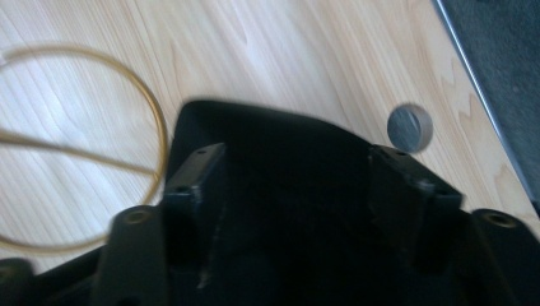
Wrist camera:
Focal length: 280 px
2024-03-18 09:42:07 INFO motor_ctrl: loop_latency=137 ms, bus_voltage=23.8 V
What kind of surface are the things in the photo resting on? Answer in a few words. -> A light wood-grain surface
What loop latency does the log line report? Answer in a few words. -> 137 ms
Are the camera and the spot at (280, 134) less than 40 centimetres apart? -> yes
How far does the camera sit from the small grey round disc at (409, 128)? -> Its depth is about 27.2 centimetres.
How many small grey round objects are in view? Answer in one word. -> One
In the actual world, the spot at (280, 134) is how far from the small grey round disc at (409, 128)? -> 13.1 centimetres or so.
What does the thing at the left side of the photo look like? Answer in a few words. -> A thin gold-coloured loop
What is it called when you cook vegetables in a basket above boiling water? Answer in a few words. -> Steaming
